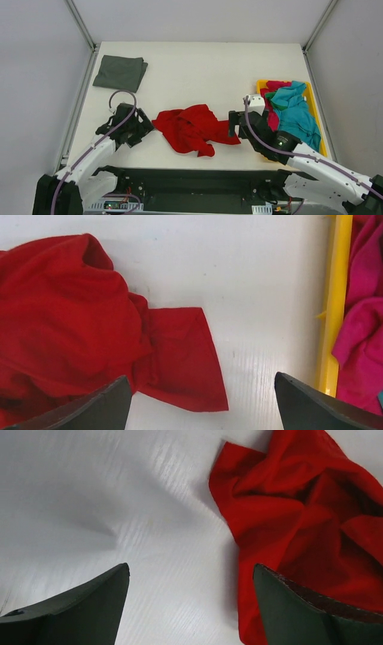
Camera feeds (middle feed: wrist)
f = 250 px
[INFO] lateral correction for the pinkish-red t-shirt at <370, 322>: Right: 14.7 centimetres
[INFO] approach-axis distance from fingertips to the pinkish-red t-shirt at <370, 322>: 7.6 centimetres
